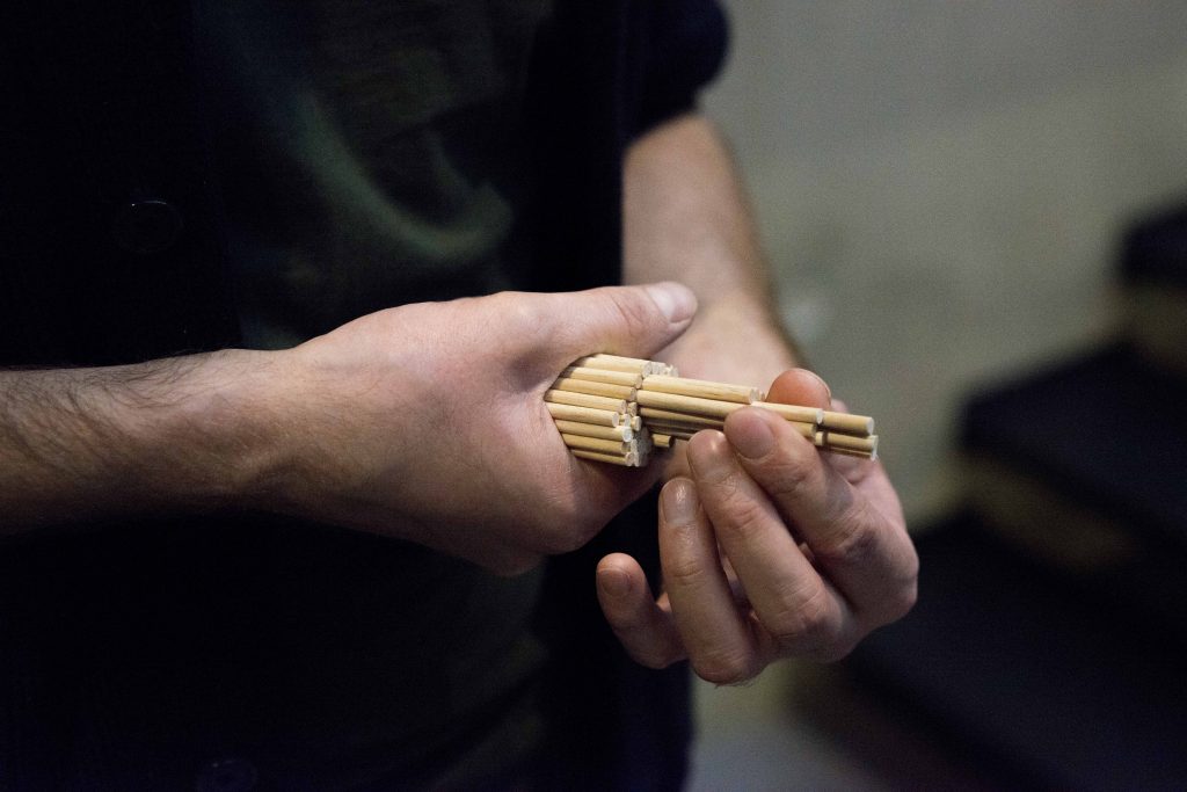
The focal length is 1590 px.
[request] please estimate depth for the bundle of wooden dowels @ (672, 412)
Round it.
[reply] 20 in, roughly.
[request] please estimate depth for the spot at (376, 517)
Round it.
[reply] 20 in, roughly.
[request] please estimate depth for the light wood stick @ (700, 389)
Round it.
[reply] 20 in, roughly.
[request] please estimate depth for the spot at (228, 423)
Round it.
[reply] 19 in, roughly.
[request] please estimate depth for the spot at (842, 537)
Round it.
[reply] 20 in, roughly.
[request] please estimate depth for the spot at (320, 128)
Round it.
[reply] 21 in, roughly.
